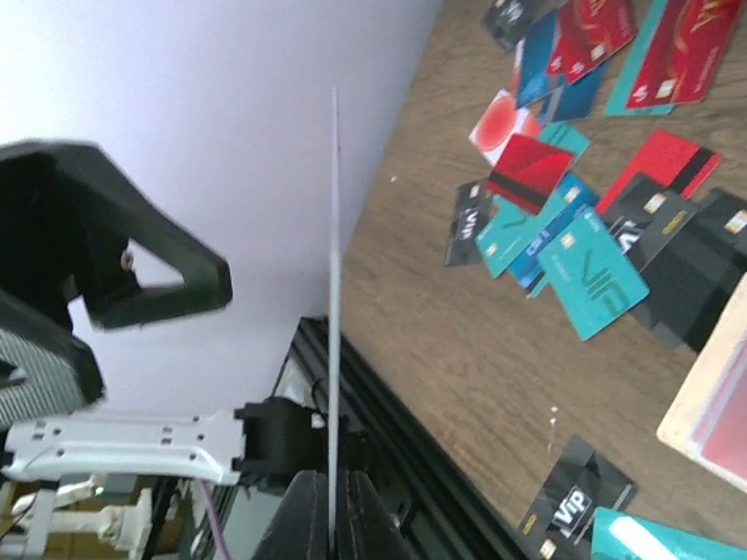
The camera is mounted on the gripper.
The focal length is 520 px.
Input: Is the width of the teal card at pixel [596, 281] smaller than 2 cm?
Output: No
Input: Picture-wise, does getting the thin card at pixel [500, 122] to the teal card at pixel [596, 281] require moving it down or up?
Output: Down
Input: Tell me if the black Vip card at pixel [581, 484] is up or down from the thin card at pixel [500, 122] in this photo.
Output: Down
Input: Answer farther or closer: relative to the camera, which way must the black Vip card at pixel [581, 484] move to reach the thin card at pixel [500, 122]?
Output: Farther
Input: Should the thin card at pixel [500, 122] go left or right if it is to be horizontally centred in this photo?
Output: Left
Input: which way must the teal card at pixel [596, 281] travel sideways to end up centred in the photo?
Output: Left
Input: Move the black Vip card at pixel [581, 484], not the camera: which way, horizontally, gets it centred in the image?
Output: Left
